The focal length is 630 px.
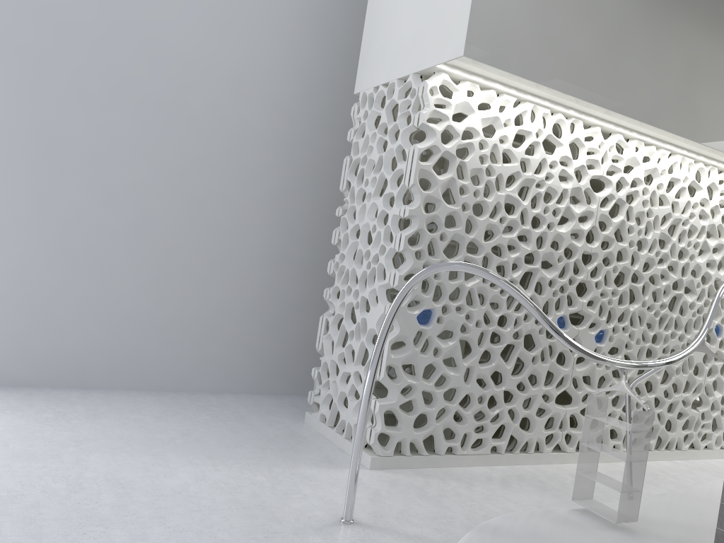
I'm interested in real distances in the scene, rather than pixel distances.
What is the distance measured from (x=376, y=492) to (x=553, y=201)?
2.90 metres

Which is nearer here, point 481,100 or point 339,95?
point 481,100

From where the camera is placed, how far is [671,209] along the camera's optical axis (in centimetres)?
625

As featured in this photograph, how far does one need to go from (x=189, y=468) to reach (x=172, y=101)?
355cm

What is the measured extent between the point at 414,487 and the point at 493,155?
8.91ft

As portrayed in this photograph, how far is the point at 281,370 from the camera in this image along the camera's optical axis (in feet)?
22.5

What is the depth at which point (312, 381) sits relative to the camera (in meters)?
7.03

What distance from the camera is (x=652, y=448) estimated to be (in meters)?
6.43

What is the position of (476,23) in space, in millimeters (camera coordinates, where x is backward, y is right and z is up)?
(-4449, 810, 1758)

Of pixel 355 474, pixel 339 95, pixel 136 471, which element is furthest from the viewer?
pixel 339 95

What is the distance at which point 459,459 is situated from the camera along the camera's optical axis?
205 inches

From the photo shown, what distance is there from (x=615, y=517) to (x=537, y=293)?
2.13 metres

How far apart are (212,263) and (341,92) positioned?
92.6 inches

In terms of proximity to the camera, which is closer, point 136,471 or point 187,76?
point 136,471

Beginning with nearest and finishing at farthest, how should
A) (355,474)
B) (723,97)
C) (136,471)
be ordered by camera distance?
(355,474)
(136,471)
(723,97)

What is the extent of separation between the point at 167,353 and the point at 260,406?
1.06 metres

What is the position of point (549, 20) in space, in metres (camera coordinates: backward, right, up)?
(-4.77, 1.43, 1.91)

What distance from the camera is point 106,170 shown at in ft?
19.1

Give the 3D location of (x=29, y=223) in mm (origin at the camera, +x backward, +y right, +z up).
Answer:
(-5570, -2955, 424)

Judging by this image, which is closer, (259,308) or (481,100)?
(481,100)

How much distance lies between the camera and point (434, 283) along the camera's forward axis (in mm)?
4950

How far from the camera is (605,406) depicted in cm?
425

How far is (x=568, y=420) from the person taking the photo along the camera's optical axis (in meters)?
5.80
